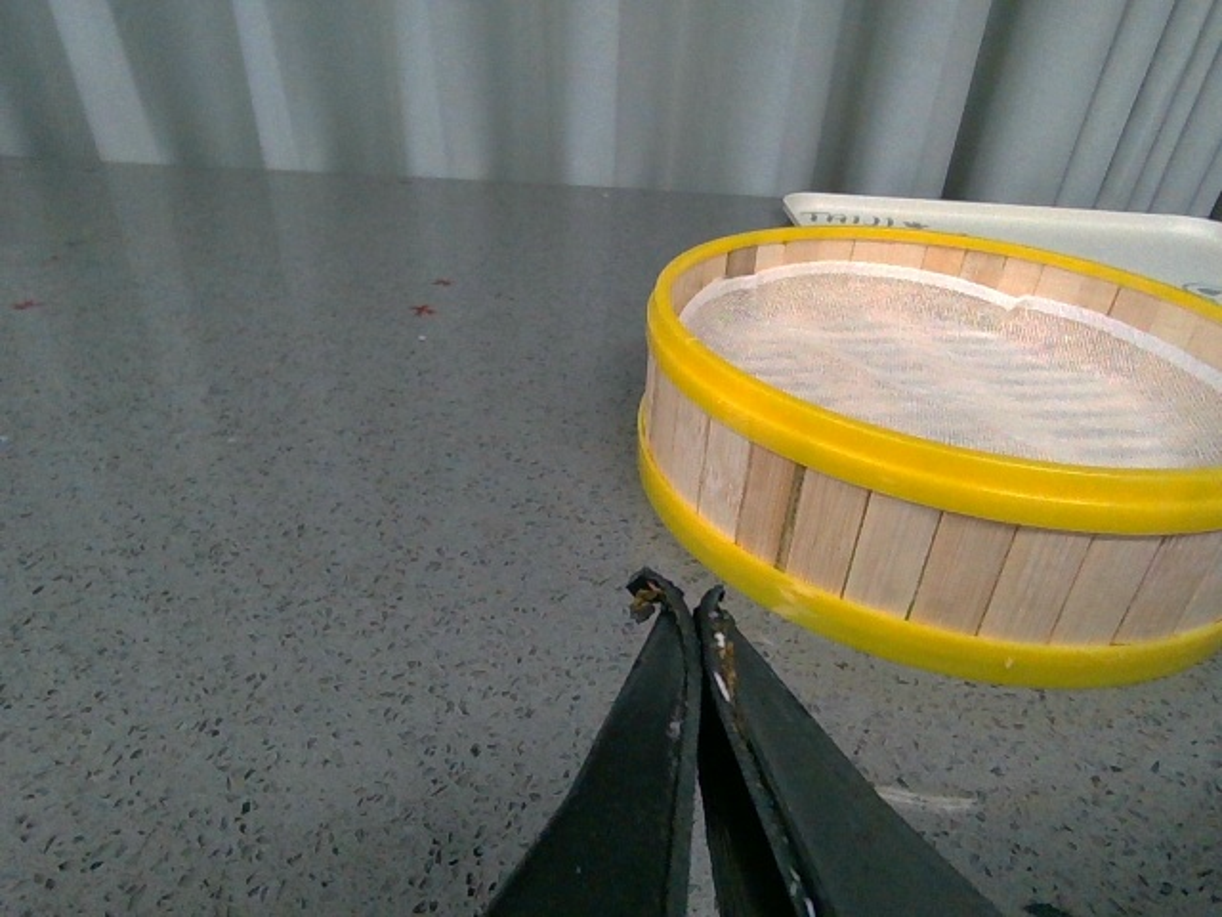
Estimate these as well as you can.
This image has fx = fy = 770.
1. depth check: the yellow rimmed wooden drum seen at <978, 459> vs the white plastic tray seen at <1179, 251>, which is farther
I think the white plastic tray.
